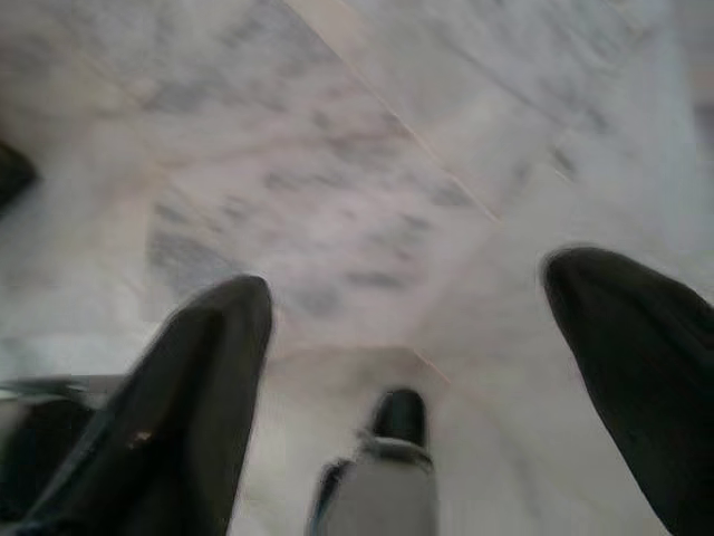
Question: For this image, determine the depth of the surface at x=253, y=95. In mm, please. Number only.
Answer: 695

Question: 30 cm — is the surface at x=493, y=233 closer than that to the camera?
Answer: No.

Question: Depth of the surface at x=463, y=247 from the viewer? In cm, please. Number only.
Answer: 63.3

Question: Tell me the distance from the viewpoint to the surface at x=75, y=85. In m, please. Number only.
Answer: 0.841

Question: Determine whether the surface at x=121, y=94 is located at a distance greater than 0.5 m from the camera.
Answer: Yes.

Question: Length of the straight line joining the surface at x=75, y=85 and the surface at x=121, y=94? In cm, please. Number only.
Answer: 10.5

